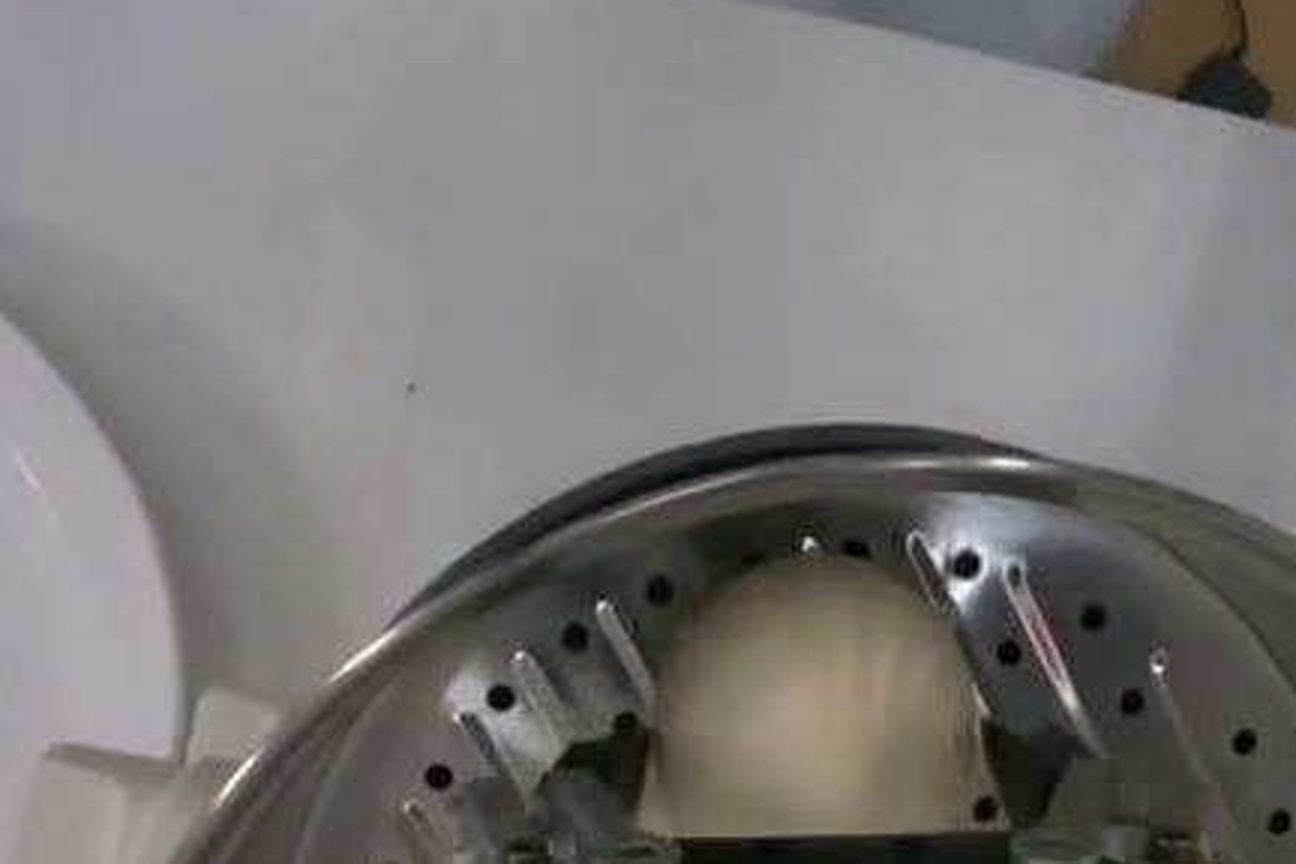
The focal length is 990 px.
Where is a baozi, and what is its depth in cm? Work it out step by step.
Location: (805, 691)
Edge pixels: (658, 691), (976, 691)
Span in the image = 976 - 658 = 318 px
Real span ≈ 7.8 cm
Distance from the camera = focal length × real span / span in the image = 990 × 7.8 / 318 = 24.3 cm
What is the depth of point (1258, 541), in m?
0.17
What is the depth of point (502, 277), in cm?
36.4
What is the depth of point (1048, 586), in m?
0.24
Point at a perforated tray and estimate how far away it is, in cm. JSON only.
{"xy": [1240, 781], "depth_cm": 25.6}
